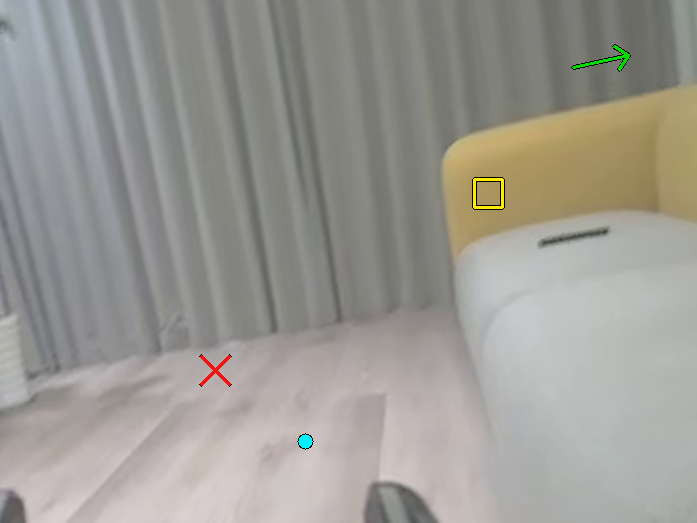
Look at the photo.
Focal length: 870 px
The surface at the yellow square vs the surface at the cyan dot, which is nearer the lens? The surface at the cyan dot
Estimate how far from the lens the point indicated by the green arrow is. 3.94 meters
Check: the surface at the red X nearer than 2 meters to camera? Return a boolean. False
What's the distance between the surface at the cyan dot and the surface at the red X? 1.28 meters
